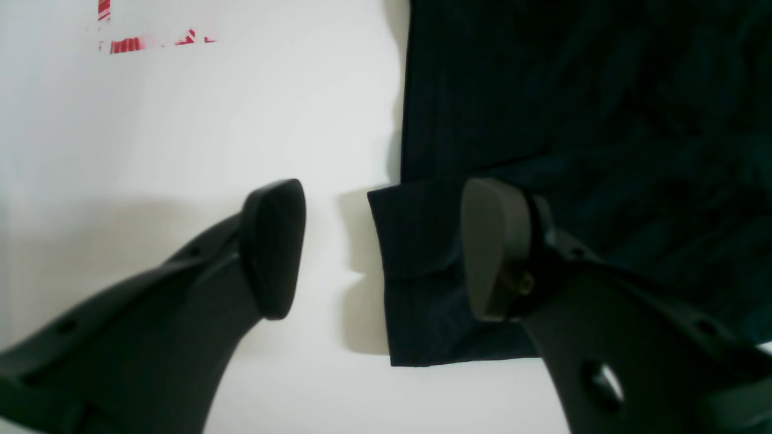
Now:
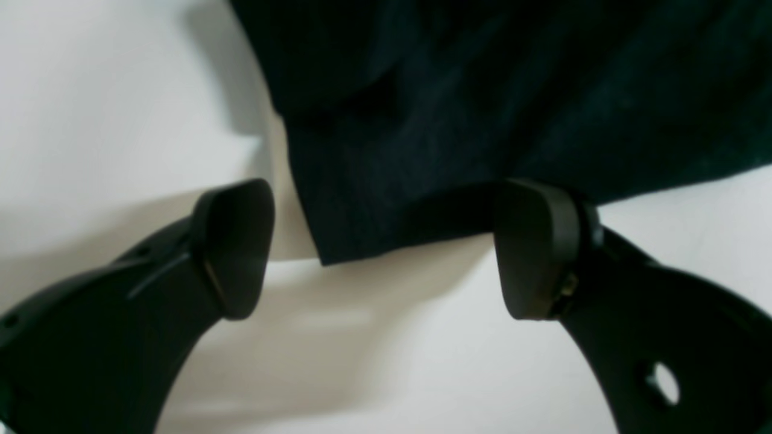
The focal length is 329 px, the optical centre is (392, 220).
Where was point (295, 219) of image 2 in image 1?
[376, 329]
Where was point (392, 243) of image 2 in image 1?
[439, 358]
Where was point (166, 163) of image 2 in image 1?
[305, 281]
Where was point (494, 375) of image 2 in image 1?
out of view
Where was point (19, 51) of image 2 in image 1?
[237, 203]
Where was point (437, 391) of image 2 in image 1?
out of view
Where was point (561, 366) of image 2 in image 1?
out of view
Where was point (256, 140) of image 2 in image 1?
[363, 276]
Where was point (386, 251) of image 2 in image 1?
[434, 363]
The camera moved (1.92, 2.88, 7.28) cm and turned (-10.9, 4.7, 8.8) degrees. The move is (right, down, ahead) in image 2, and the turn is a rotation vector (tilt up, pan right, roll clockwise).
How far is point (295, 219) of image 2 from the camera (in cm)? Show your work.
Match in image 1: (376, 329)
Lens distortion: small
Without the rotation = (376, 329) rotated by (10.9, -4.7, -8.8) degrees = (362, 267)
Parallax in x = 362 − 295 = 67 px
Pixels from centre = 362 − 392 = -30 px
Depth = (focal length × move right − pixels from centre × move ahead) / parallax = (329 × 1.92 − (-30) × 7.28) / 67 = (631.68 − (-218.4)) / 67 = 850.08 / 67 = 12.7 cm
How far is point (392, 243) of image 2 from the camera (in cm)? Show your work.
Match in image 1: (439, 358)
Lens distortion: small
Without the rotation = (439, 358) rotated by (10.9, -4.7, -8.8) degrees = (424, 282)
Parallax in y = 282 − 243 = 39 px
Pixels from centre = 282 − 220 = 62 px
Depth = (focal length × move down − pixels from centre × move ahead) / parallax = (329 × 2.88 − 62 × 7.28) / 39 = (947.52 − 451.36) / 39 = 496.16 / 39 = 12.7 cm
